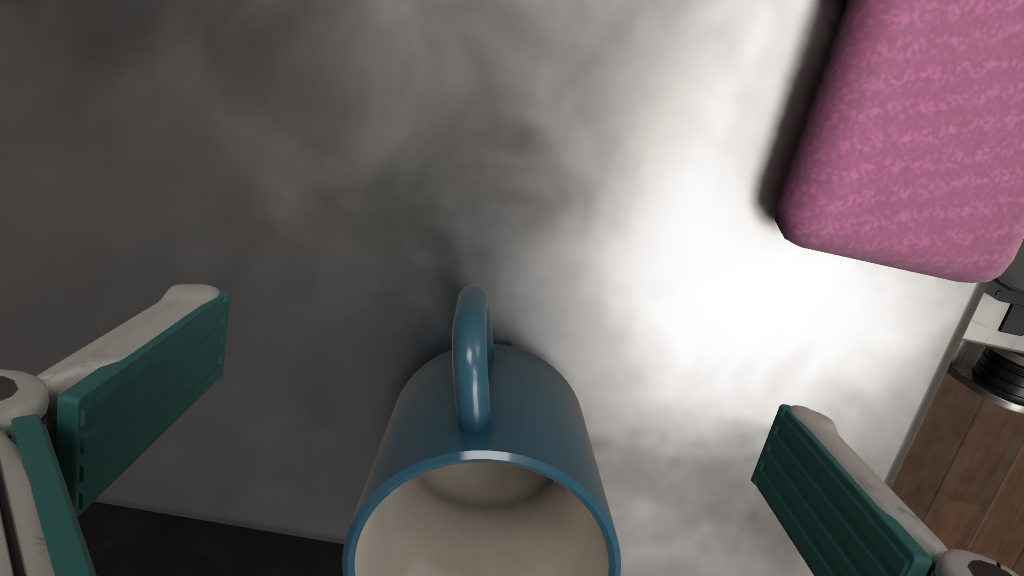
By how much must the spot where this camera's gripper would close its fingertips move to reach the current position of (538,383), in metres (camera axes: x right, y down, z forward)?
(0.012, 0.011, 0.081)

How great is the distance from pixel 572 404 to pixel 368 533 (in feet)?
0.30

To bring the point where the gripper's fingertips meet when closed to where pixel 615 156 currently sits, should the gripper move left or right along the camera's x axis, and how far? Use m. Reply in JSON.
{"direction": "right", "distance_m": 0.043}

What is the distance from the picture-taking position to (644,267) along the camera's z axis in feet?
0.89

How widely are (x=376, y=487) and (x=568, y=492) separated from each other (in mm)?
106

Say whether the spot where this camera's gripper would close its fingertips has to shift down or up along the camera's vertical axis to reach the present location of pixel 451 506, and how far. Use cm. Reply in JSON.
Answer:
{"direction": "down", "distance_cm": 7.3}

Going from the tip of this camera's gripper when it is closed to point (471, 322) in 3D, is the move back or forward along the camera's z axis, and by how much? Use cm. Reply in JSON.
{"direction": "forward", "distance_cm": 3.4}

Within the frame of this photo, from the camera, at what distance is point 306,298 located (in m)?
0.27

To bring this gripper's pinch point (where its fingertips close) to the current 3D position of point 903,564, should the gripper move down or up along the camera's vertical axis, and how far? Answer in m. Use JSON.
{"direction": "down", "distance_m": 0.024}

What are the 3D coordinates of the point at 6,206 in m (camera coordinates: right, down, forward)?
(-0.203, -0.033, 0.260)

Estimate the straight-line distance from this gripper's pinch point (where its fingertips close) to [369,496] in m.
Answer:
0.06

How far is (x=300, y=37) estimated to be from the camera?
241mm

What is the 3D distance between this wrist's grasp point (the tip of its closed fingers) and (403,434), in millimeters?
67

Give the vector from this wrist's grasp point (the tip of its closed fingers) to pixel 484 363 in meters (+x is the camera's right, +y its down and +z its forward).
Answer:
(-0.007, -0.003, 0.031)

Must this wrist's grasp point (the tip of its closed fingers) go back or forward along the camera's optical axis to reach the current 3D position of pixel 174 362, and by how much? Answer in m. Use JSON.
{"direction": "back", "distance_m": 0.033}

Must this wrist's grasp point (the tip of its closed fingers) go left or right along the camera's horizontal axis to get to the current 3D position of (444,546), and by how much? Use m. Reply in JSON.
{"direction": "left", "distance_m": 0.026}

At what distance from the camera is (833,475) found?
144 mm

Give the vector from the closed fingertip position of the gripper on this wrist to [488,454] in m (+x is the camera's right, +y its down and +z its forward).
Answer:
(-0.005, 0.024, 0.024)

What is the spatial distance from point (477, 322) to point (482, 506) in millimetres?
131

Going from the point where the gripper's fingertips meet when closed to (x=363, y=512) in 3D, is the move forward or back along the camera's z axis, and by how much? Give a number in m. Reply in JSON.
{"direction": "forward", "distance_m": 0.030}
